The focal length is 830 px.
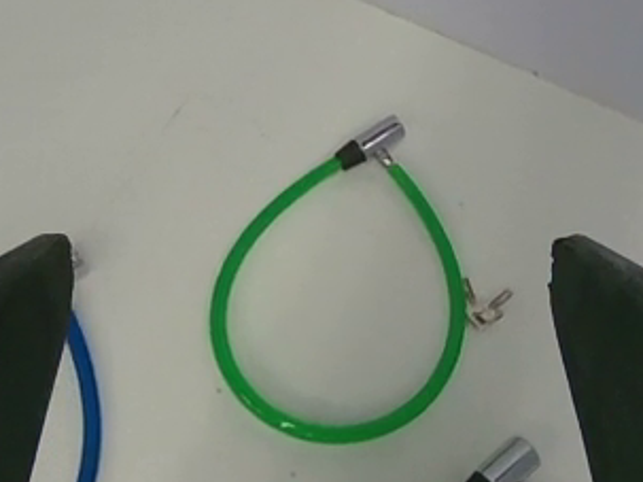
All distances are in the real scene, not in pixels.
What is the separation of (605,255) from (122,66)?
0.629 metres

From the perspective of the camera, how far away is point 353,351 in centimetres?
61.2

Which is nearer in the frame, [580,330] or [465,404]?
[580,330]

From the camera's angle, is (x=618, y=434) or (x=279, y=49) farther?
(x=279, y=49)

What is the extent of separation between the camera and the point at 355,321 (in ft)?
2.039

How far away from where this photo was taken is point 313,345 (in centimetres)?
61.1

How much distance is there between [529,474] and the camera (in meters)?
0.570

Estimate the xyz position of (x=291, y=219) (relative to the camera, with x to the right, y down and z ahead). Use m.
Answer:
(-0.023, -0.017, 0.653)

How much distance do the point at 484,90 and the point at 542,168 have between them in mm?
88

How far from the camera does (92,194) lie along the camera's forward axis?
25.44 inches

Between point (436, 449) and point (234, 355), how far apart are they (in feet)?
0.504

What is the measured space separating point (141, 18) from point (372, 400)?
1.274 ft

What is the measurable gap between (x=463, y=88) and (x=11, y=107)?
0.385m

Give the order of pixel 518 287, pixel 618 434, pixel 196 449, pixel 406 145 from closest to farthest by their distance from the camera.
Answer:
1. pixel 618 434
2. pixel 196 449
3. pixel 518 287
4. pixel 406 145

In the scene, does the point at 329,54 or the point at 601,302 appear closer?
the point at 601,302

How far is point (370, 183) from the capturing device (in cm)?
67.4

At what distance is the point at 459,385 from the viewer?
608mm

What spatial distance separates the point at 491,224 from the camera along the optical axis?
0.669 m

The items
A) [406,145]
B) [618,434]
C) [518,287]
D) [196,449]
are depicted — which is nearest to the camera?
[618,434]

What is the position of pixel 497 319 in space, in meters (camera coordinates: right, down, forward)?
(0.132, 0.058, 0.633)

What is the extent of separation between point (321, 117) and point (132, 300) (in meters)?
0.218

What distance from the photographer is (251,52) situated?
72.1 cm

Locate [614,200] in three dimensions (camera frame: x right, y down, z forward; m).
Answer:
(0.242, -0.034, 0.689)
